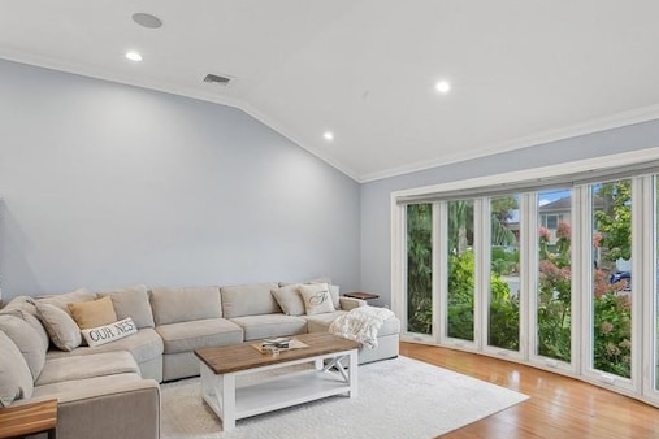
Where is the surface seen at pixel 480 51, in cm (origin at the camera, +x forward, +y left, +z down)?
(322, -120, -133)

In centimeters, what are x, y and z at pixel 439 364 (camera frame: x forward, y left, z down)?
(439, -121, 158)

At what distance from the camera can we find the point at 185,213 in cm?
500

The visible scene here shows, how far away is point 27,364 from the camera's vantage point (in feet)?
8.42

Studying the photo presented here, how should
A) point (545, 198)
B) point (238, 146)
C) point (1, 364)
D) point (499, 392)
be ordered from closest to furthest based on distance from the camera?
point (1, 364) < point (499, 392) < point (545, 198) < point (238, 146)

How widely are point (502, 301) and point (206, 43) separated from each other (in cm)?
411

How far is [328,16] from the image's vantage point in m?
3.35

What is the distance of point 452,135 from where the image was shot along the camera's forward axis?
4.54 metres

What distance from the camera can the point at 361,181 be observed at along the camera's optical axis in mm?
6438

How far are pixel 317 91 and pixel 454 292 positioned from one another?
300 centimetres

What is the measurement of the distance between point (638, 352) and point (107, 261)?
5.20m

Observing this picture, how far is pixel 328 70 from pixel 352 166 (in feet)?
7.16

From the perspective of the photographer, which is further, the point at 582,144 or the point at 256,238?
the point at 256,238

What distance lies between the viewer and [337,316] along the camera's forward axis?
4896 millimetres

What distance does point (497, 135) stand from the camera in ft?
14.0

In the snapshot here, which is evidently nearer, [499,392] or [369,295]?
[499,392]

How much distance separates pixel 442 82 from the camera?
12.3 feet

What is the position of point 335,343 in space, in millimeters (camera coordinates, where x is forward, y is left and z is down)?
(3548, -64, 1075)

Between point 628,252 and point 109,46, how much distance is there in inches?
200

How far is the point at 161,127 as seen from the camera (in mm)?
4904

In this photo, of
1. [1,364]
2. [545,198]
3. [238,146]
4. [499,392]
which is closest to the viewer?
[1,364]

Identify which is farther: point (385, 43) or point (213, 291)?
point (213, 291)

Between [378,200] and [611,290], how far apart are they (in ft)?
10.6
